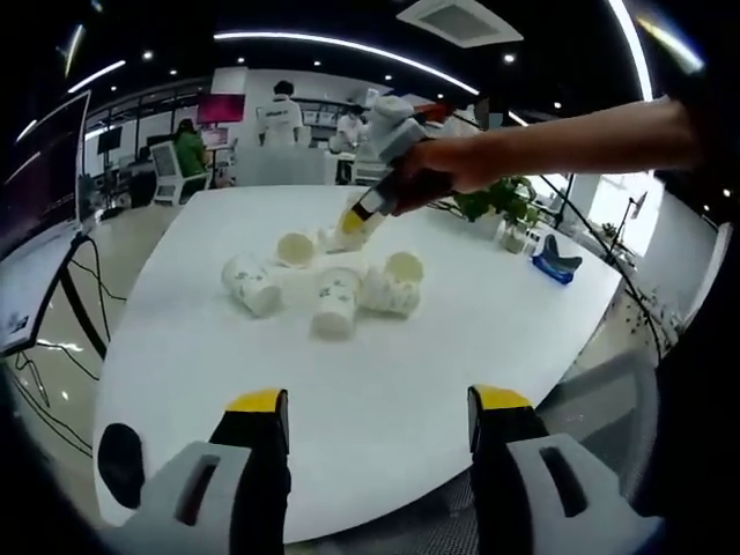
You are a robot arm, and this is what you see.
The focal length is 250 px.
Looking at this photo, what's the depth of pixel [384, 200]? 0.303 metres.
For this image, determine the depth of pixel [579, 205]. 3.114 metres.
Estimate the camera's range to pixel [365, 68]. 3.557 metres.
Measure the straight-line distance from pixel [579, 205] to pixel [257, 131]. 4.998 metres.
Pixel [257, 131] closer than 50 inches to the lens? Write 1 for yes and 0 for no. 0
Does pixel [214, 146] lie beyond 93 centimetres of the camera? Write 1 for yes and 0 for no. 1
